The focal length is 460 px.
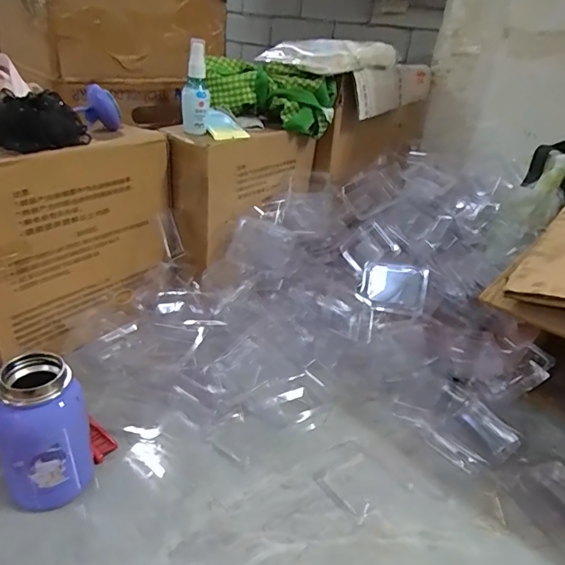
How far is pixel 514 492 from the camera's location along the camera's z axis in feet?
1.654

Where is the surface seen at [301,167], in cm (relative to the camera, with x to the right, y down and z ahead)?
(3.4, -20.7, 83.4)

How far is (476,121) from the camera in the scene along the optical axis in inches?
38.69

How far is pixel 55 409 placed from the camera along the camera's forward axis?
15.33 inches

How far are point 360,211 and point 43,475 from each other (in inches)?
23.82

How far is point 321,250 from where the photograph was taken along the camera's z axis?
0.742m

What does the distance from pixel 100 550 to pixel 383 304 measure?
475 mm

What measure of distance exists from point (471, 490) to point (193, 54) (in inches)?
25.63

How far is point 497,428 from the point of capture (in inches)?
22.20

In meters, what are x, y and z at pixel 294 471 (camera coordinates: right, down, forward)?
(0.013, 0.209, 0.502)

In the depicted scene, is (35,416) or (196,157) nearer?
(35,416)

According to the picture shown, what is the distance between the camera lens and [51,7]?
0.695 m

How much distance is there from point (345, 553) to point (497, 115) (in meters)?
0.892

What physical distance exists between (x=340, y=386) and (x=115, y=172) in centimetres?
41.8

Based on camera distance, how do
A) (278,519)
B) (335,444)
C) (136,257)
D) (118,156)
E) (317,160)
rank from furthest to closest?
(317,160), (136,257), (118,156), (335,444), (278,519)

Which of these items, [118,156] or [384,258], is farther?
[384,258]

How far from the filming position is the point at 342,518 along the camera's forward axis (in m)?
0.459

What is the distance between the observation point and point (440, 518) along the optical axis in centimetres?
47.1

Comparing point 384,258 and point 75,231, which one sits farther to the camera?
point 384,258

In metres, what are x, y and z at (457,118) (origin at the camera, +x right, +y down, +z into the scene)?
(0.375, -0.351, 0.999)

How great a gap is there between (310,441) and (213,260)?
1.054ft

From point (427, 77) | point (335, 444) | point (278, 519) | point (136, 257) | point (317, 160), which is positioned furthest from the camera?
point (427, 77)

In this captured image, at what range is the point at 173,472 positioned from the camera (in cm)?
49.3
